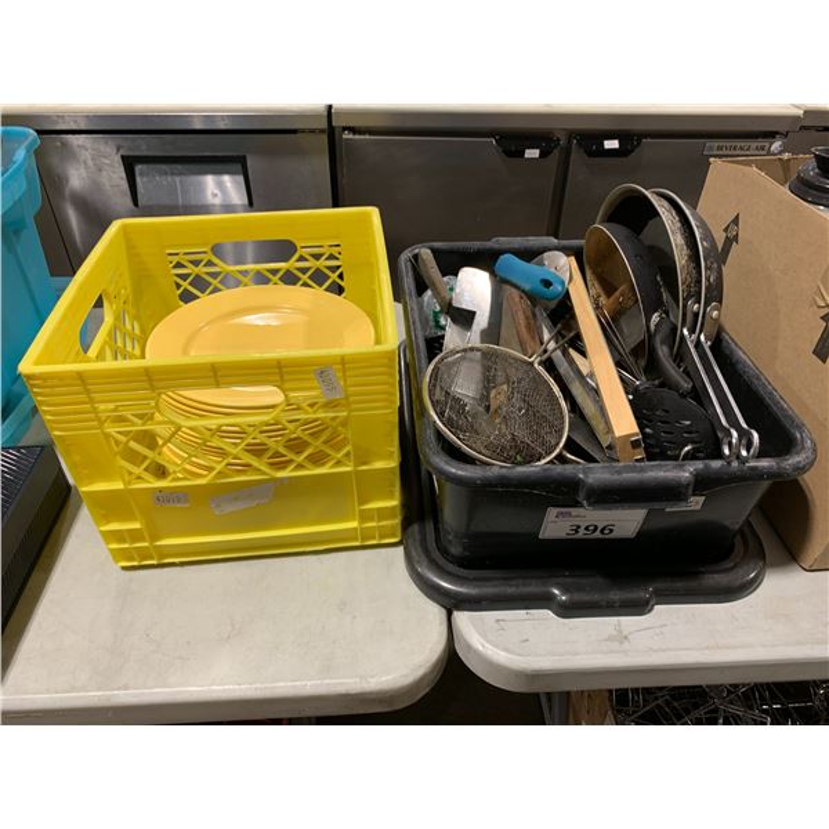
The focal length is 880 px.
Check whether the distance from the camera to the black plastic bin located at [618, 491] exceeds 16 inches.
yes

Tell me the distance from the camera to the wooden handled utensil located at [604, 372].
approx. 35.6 inches

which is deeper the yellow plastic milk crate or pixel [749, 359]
pixel [749, 359]

